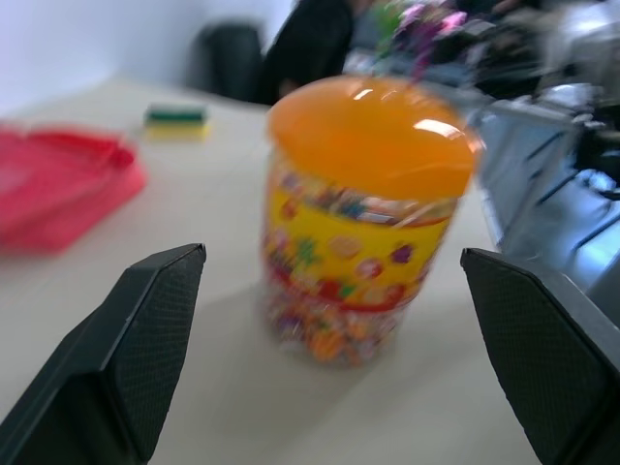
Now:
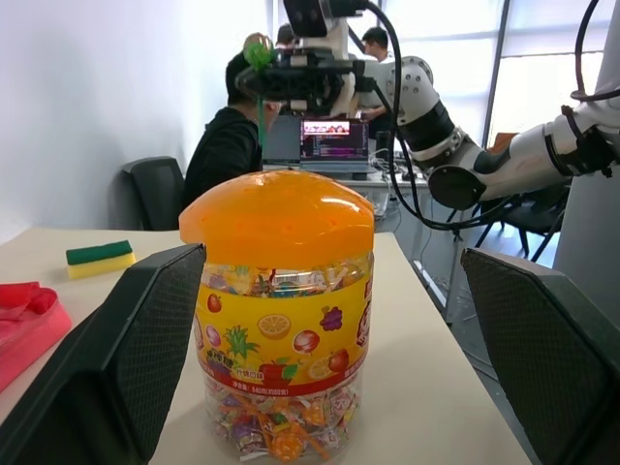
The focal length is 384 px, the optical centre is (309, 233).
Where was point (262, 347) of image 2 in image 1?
[325, 262]
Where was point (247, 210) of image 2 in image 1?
[342, 124]
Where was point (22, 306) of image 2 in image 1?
[103, 161]
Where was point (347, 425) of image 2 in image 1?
[382, 346]
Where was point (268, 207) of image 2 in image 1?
[366, 126]
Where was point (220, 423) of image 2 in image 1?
[269, 313]
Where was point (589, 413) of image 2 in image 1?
on the gripper
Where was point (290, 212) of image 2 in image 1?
[388, 137]
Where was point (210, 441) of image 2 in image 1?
[257, 322]
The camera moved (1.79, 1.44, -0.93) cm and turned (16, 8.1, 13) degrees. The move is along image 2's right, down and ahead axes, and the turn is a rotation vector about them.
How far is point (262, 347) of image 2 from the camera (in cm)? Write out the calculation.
Same point in image 1: (325, 262)
Lens distortion: small
Without the rotation = (325, 262) rotated by (-16, -8.1, -13) degrees = (289, 376)
Disparity in y = 376 - 347 = 29 px
Pixels from centre = 376 - 233 = 143 px
Depth = (focal length · move down - pixels from centre · move ahead) / disparity = (384 · 1.44 - 143 · (-0.93)) / 29 = (552.96 - (-132.99)) / 29 = 685.95 / 29 = 23.7 cm
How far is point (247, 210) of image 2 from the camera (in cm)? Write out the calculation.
Same point in image 1: (342, 124)
Lens distortion: small
Without the rotation = (342, 124) rotated by (-16, -8.1, -13) degrees = (275, 235)
Disparity in x = 275 - 247 = 28 px
Pixels from centre = 275 - 309 = -34 px
Depth = (focal length · move right - pixels from centre · move ahead) / disparity = (384 · 1.79 - (-34) · (-0.93)) / 28 = (687.36 - 31.62) / 28 = 655.74 / 28 = 23.4 cm
